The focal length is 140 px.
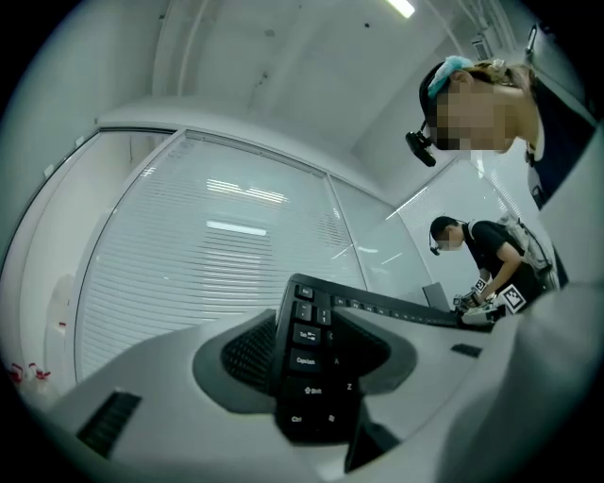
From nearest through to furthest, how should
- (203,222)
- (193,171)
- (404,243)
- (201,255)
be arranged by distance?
(201,255), (203,222), (193,171), (404,243)

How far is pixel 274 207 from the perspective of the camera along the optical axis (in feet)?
2.377

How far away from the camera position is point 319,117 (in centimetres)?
163.3

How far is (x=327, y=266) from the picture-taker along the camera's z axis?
26.76 inches

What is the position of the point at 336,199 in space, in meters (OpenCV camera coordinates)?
(0.255, -0.317, 1.044)

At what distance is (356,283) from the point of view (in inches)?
27.76

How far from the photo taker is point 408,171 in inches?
61.97

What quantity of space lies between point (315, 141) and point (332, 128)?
2.084 ft

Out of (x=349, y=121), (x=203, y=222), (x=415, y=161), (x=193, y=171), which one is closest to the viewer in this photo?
(x=203, y=222)

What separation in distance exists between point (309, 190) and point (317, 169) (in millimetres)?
324

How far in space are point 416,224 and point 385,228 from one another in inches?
28.23

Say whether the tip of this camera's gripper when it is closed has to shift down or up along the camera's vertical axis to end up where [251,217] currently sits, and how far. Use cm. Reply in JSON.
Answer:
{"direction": "up", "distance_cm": 16.1}

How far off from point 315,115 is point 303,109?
19.4 centimetres

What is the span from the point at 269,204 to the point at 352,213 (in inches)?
25.75

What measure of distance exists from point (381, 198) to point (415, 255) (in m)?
0.784

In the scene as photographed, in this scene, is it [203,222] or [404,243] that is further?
[404,243]

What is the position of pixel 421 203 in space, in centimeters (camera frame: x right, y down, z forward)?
(149.9, -48.0, 146.8)

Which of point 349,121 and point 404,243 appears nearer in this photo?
point 404,243

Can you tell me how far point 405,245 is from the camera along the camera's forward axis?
128.8cm

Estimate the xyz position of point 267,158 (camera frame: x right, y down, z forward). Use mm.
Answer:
(-265, -615, 962)

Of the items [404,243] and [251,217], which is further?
[404,243]

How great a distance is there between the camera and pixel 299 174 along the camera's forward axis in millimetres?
1045

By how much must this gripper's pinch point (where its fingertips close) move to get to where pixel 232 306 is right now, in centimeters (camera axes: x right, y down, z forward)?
(-23.1, 15.4, 29.3)

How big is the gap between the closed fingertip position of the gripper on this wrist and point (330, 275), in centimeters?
57.2

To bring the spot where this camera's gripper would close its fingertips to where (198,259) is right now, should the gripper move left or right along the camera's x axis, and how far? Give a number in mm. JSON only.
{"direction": "left", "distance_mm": 363}

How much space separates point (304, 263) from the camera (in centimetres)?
62.7

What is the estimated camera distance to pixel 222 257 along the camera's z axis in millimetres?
469
